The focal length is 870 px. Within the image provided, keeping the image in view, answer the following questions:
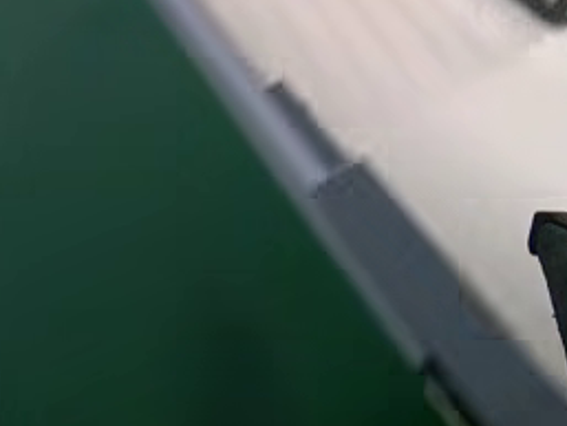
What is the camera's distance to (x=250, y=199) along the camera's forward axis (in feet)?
0.588

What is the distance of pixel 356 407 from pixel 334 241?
0.034 metres

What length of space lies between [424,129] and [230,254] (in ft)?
0.419

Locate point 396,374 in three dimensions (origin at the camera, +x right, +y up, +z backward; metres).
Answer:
(0.018, -0.026, -0.146)

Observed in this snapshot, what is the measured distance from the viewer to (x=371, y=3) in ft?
1.071

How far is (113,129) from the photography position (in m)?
0.206

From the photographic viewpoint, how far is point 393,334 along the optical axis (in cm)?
15.0

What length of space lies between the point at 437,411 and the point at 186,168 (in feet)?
0.255

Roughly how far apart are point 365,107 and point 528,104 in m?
0.052

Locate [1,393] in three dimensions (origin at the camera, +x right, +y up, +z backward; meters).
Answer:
(-0.054, -0.035, -0.163)

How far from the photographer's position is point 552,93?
275mm

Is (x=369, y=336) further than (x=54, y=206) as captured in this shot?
No

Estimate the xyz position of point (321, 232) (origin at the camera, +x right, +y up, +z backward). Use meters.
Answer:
(0.007, -0.004, -0.169)

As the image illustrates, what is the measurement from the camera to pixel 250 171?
0.184 metres

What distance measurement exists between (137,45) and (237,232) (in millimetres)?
75

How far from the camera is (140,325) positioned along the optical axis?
0.165 meters

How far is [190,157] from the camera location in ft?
0.630

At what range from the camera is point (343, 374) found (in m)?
0.149

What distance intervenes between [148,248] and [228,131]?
0.034m
